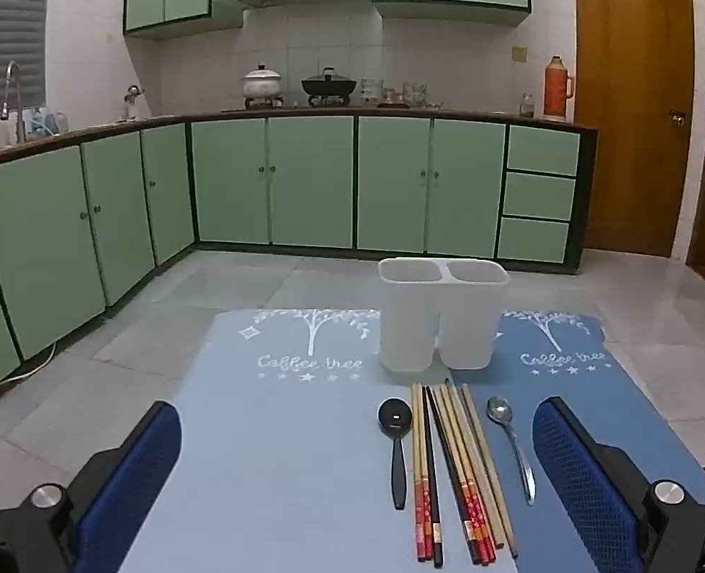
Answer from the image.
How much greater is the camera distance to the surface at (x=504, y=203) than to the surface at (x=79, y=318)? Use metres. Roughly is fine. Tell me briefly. By about 0.6 meters.
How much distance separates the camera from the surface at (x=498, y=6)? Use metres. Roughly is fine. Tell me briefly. 1.7 meters.
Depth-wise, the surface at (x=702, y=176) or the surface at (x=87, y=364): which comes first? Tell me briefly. It's the surface at (x=87, y=364).
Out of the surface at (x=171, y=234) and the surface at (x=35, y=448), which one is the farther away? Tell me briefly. The farther one is the surface at (x=171, y=234).
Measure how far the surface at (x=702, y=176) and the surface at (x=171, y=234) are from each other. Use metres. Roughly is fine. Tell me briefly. Just about 3.2 meters.
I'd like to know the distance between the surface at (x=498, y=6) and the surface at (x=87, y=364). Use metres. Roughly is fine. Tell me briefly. Roughly 2.4 meters in a straight line.
